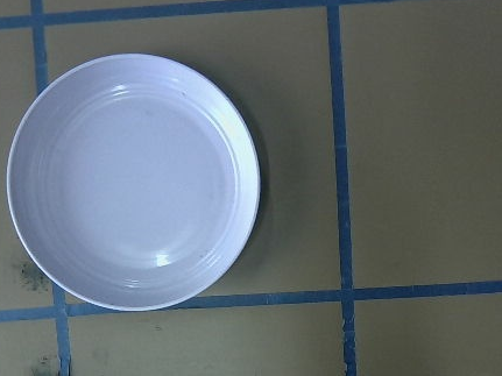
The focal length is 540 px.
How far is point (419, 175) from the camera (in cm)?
43.6
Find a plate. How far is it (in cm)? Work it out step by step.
Position in the image: (134, 174)
Edge pixels: (133, 55), (133, 310)
Size in the image = 310 - 55 = 255 px
True size ~ 19.7 cm
Depth = focal length * true size / size in the image = 540 * 19.7 / 255 = 41.7 cm
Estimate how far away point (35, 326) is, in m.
0.45
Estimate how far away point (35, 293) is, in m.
0.45
